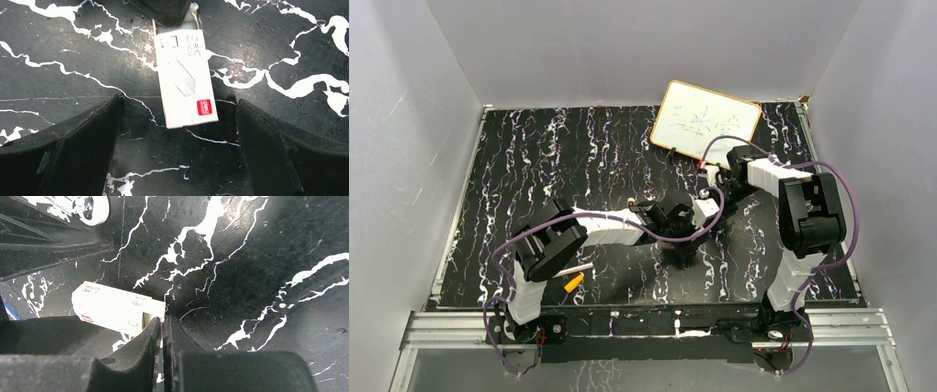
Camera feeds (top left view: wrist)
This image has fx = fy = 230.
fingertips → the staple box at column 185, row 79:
0.9in
